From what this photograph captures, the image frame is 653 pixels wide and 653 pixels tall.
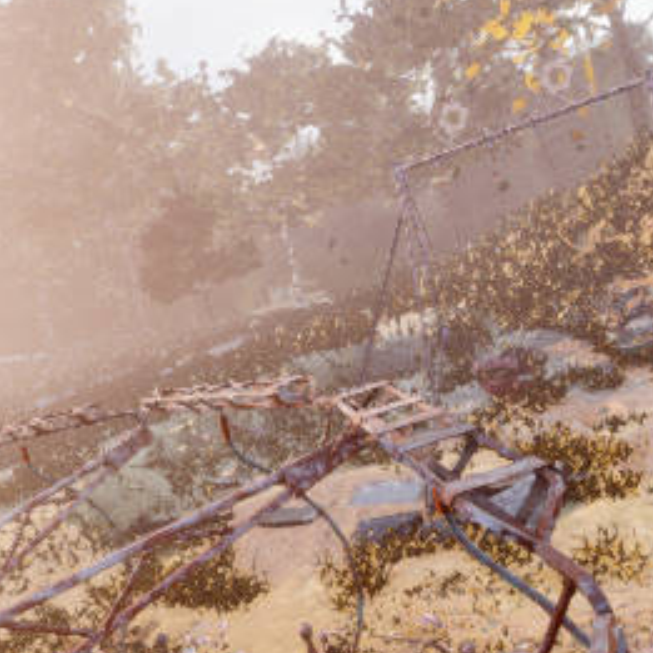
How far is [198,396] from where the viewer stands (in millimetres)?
5037

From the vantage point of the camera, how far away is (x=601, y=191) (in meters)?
35.0

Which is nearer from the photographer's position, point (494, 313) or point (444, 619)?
point (444, 619)

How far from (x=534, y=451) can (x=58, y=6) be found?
170ft

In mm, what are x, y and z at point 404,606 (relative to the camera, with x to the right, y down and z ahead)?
(932, 3546, 9975)

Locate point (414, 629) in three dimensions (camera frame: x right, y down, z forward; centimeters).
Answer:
(101, 365, 951)

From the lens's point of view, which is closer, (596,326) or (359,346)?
(596,326)

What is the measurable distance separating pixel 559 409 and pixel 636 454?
4.79 m

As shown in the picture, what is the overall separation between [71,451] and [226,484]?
6.62 meters

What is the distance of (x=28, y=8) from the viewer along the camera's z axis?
2181 inches

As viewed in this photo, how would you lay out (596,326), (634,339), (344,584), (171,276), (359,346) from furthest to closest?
(171,276)
(359,346)
(596,326)
(634,339)
(344,584)

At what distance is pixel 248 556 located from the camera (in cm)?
1426

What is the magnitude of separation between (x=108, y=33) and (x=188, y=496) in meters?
45.9

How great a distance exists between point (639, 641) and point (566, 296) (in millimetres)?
21632

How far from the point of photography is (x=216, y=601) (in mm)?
11677

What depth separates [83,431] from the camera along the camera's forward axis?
2773 cm

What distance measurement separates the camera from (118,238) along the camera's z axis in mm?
60559

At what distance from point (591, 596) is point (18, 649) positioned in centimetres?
1238

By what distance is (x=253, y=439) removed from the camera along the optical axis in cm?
2197

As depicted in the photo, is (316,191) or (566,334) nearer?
(566,334)

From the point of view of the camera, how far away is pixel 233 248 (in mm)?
45975

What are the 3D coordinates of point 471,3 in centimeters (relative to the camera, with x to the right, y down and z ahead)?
(760, -1762, 4828)

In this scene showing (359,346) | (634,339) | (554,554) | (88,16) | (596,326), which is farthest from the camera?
(88,16)
